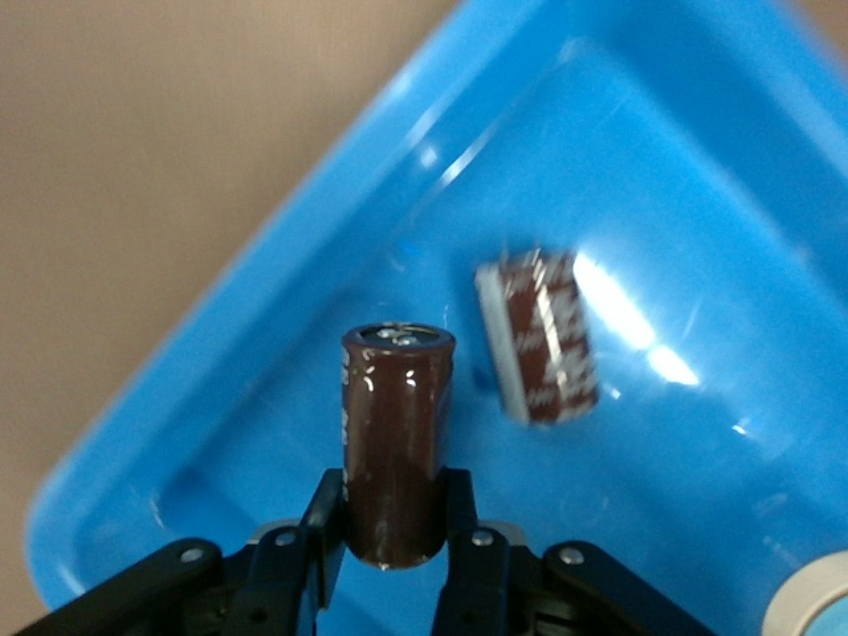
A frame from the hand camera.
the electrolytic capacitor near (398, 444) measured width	2.4 cm.
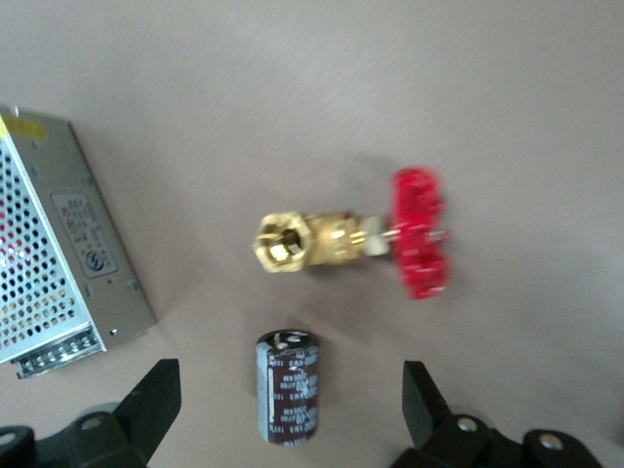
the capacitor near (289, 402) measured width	3.0 cm.
